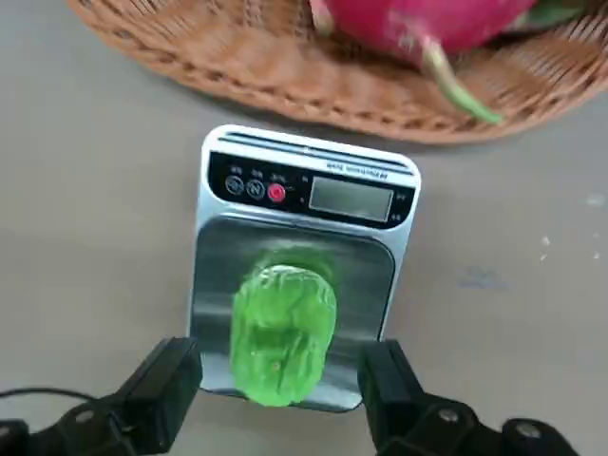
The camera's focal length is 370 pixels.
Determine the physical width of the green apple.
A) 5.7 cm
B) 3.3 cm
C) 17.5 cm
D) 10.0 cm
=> A)
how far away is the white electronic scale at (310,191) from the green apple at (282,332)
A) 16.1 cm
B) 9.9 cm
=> B)
